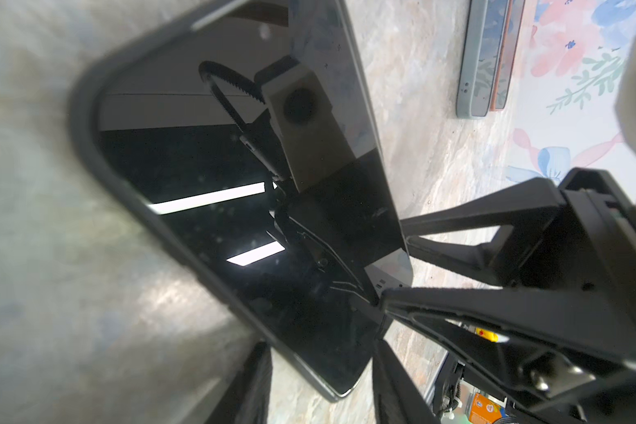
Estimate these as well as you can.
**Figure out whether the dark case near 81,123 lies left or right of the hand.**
Left

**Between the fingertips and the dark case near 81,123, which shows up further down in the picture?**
The fingertips

